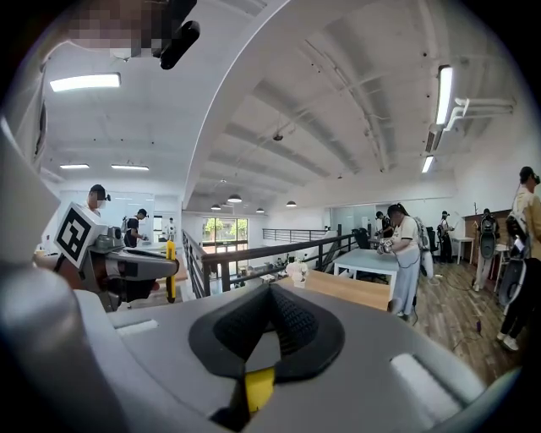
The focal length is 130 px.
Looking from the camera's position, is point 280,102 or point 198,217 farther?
point 198,217

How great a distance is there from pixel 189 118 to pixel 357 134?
13.592ft

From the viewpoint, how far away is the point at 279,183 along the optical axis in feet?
21.345

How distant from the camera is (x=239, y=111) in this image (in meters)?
2.251

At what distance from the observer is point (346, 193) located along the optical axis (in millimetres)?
5395

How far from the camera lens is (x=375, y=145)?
259.8 cm

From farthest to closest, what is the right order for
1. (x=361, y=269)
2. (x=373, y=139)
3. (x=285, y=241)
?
(x=285, y=241)
(x=373, y=139)
(x=361, y=269)

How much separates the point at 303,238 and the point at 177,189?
20.538 feet

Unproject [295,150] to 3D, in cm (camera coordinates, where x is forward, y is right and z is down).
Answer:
(387.2, 80.5, -223.0)

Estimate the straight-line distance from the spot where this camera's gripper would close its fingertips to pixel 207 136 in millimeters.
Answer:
1523

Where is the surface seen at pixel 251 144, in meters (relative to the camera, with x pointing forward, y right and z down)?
(3.461, -0.572, -2.188)

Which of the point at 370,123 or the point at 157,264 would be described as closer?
the point at 157,264

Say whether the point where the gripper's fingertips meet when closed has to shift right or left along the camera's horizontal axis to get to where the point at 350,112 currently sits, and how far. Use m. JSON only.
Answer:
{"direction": "right", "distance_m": 1.688}

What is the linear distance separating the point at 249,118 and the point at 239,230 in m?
5.400

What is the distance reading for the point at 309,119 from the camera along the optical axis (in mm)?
2424

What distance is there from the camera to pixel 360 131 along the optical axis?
2511 mm

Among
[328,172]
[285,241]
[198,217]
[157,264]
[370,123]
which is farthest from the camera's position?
[285,241]

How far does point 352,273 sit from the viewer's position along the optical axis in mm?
2416

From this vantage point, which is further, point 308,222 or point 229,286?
point 308,222

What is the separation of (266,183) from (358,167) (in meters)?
4.282

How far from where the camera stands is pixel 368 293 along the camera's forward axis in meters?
0.661

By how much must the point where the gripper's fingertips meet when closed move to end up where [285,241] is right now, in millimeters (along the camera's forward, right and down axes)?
(6909, 808, 1241)

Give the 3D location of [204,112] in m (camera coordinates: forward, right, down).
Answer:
(2.084, -1.419, -2.262)

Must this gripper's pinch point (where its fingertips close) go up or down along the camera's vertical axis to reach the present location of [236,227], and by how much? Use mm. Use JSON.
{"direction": "down", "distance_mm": 430}

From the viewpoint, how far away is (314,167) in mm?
4918

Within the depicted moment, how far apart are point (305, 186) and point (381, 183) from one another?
3.640 m

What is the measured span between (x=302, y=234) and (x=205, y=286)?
20.643 ft
